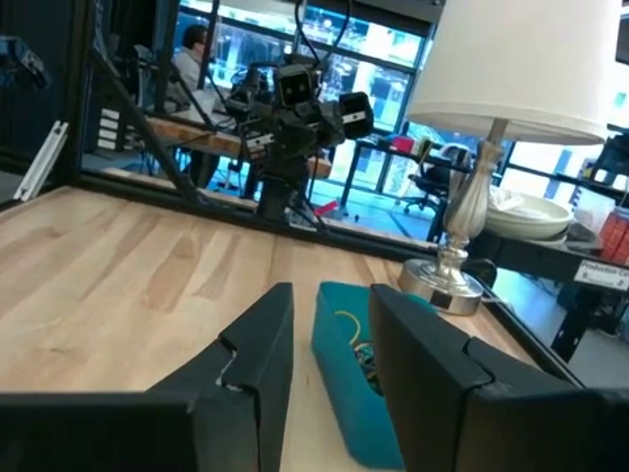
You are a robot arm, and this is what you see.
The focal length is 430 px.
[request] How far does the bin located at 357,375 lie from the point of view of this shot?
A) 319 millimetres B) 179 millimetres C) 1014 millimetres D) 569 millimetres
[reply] A
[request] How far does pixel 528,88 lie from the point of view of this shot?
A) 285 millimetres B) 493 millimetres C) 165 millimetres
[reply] B
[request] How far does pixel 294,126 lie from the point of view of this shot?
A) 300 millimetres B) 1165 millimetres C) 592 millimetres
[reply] C
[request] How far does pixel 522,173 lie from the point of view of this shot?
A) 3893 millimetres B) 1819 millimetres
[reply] A
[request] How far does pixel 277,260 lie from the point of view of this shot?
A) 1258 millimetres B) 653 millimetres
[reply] B
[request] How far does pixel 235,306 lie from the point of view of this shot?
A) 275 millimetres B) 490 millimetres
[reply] B
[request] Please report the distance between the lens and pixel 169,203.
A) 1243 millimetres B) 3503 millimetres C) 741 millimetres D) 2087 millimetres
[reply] C
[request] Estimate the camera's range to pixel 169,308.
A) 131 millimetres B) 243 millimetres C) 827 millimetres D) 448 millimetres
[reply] D
